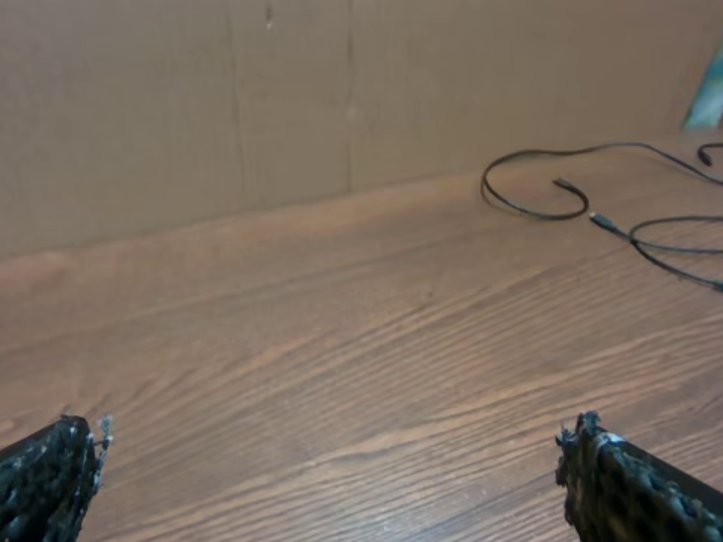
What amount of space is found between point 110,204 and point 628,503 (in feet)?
1.947

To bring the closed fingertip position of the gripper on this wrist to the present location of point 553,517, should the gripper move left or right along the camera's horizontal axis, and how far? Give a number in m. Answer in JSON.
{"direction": "right", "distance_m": 0.128}

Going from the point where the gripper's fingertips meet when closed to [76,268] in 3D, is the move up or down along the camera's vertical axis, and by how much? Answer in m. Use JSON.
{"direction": "up", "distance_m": 0.036}

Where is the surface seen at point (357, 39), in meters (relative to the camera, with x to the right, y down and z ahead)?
(-0.005, -0.276, 0.584)

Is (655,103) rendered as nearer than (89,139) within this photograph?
No

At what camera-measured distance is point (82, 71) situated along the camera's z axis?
478 millimetres

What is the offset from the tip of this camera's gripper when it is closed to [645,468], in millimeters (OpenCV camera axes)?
(49, -3, -18)

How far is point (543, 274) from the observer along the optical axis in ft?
1.752

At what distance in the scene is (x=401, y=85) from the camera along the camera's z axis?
63.8 centimetres

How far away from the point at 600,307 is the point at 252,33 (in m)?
0.464

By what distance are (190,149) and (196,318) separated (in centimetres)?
21.8

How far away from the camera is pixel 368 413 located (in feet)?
1.239

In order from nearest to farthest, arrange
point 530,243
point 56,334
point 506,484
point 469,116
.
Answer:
1. point 506,484
2. point 56,334
3. point 530,243
4. point 469,116

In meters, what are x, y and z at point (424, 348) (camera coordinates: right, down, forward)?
(0.055, 0.069, 0.437)

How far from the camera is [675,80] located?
854 mm

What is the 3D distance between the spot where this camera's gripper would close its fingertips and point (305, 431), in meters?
0.282

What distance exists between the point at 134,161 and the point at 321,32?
26.1 cm

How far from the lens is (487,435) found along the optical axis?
1.192 ft

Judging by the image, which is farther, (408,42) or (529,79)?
(529,79)

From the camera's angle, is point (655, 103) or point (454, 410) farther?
point (655, 103)

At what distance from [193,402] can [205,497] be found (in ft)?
0.271

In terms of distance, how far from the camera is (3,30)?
435 millimetres

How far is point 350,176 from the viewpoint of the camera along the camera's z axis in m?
0.676

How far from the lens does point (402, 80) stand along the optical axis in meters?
0.637

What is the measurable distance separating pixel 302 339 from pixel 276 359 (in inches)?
1.25

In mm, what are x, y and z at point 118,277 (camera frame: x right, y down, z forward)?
(-260, 7, 510)

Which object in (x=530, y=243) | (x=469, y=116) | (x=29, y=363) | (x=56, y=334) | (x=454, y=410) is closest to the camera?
(x=454, y=410)
